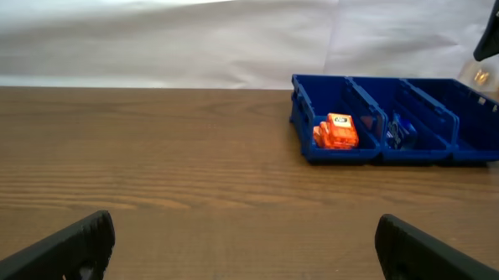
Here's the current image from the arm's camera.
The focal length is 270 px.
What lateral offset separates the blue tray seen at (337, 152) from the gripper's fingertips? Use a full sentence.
Measured left/right from the fingertips, the blue tray seen at (337, 152) sits 11.9 cm right.
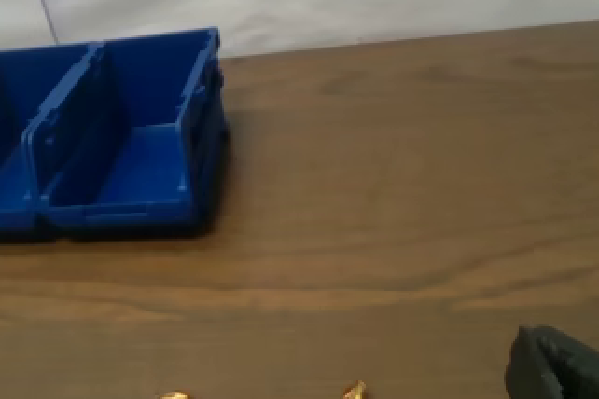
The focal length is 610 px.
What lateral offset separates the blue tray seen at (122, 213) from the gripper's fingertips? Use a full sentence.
Measured left/right from the fingertips, the blue tray sits 7.0 cm left.
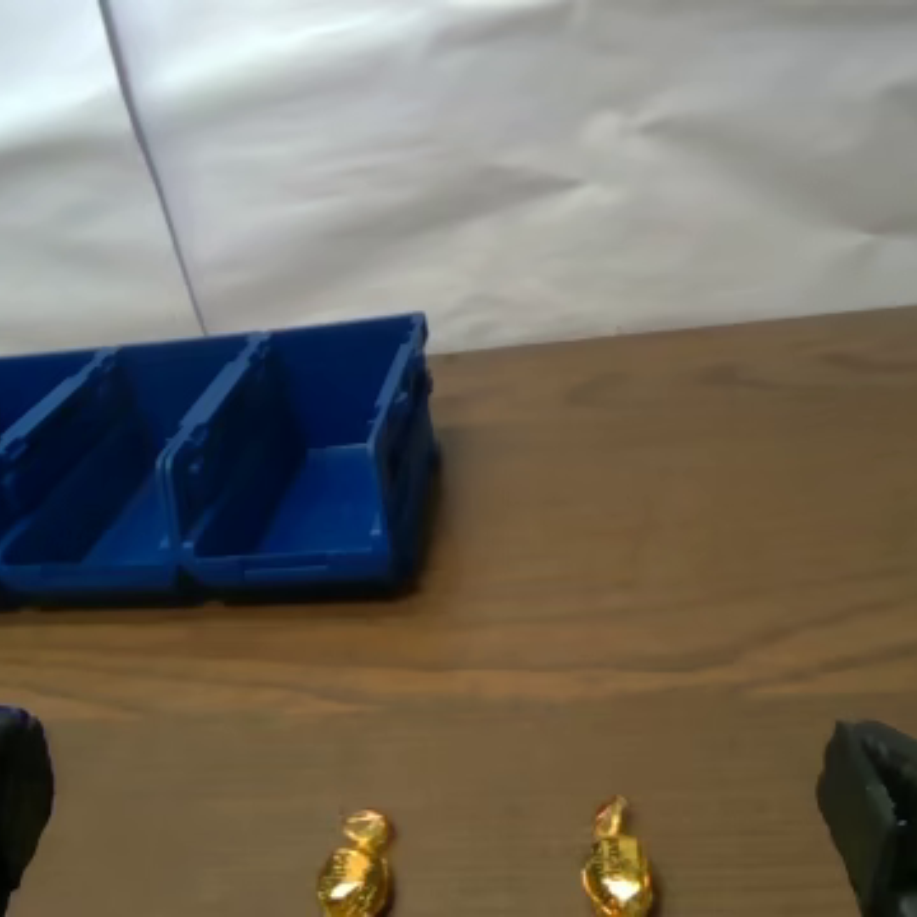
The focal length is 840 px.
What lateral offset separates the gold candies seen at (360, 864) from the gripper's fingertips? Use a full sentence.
Measured left/right from the fingertips, the gold candies seen at (360, 864) sit 2.8 cm left.
